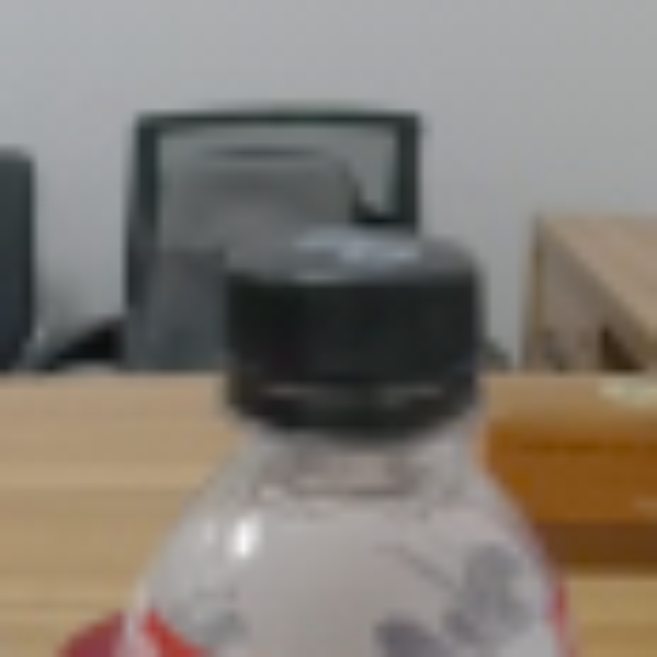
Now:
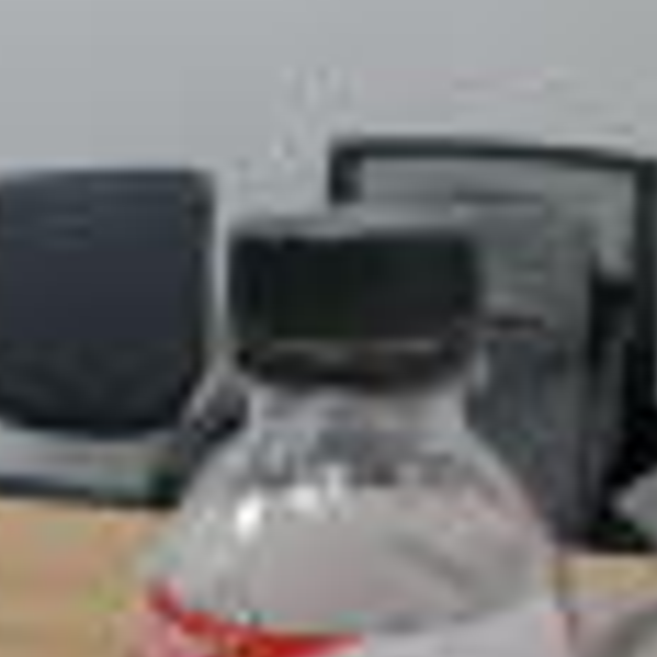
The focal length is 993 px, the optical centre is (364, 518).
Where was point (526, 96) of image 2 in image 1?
[306, 69]
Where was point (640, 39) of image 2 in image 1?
[404, 13]
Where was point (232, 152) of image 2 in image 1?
[48, 132]
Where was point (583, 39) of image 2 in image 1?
[354, 16]
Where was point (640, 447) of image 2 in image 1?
hidden
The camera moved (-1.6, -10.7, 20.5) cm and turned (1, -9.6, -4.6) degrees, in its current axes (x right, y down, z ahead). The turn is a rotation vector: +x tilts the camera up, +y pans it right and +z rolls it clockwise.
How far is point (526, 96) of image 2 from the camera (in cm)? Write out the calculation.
Match in image 1: (306, 69)
Lens distortion: too large to triangulate
Depth ≈ 138.4 cm
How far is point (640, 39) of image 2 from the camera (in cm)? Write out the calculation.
Match in image 1: (404, 13)
Lens distortion: too large to triangulate
Depth ≈ 131.6 cm
